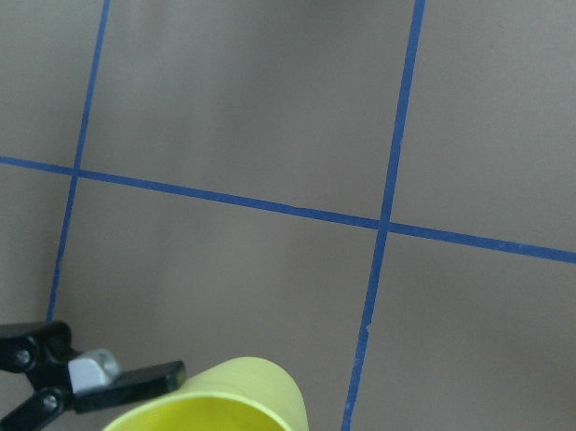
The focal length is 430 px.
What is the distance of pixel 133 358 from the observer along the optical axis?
0.515 metres

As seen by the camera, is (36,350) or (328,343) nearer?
(36,350)

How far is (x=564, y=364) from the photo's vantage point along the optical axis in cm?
37.3

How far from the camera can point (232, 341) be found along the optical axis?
0.475 m

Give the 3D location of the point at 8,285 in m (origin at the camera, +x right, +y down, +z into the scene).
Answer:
(-0.380, 0.096, 0.585)

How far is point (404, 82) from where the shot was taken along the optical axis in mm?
430

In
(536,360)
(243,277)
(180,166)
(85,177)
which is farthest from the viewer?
(85,177)

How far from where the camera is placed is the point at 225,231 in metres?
0.485

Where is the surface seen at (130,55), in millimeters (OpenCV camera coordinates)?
(-197, -201, 539)

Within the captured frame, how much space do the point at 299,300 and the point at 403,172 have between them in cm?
17.0

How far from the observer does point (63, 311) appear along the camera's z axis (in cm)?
55.2

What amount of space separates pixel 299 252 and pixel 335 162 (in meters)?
0.102

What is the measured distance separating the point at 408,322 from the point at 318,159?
188 mm

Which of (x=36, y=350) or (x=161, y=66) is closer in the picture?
(x=36, y=350)

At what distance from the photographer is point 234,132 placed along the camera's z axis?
487 millimetres

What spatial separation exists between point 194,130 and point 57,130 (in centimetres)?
20.9

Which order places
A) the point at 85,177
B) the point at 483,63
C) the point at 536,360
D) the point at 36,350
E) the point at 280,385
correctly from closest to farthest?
the point at 36,350 < the point at 280,385 < the point at 536,360 < the point at 483,63 < the point at 85,177

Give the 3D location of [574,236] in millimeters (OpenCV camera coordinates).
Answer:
(253, 19, 376)

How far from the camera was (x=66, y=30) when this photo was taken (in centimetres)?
57.6

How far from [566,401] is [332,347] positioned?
0.211 metres

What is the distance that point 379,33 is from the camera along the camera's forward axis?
0.440m

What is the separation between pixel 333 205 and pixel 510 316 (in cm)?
19.4

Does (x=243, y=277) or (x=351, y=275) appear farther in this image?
(x=243, y=277)
